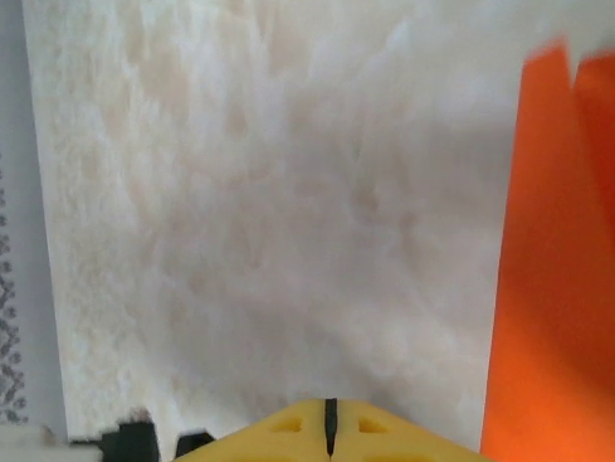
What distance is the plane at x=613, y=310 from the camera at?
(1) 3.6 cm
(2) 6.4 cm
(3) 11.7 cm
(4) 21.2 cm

(3) 11.7 cm

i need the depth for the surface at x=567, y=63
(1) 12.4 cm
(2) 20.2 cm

(1) 12.4 cm

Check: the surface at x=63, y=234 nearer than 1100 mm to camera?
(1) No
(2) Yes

(2) Yes

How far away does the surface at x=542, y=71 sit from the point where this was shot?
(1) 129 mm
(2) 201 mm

(1) 129 mm

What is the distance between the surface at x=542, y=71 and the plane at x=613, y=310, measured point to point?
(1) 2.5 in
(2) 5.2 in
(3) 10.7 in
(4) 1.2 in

(1) 2.5 in

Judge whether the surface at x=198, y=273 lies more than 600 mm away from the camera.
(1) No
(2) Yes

(1) No

